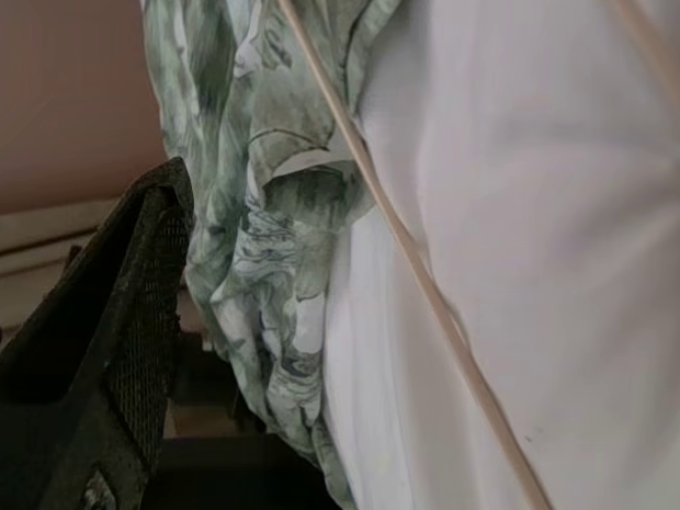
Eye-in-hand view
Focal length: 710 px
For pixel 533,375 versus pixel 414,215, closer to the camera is pixel 533,375.
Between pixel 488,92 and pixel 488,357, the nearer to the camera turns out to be pixel 488,92.
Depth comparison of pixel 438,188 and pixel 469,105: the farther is pixel 438,188.
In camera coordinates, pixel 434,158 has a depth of 15.5 centimeters.
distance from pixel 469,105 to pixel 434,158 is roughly 2.4 centimeters
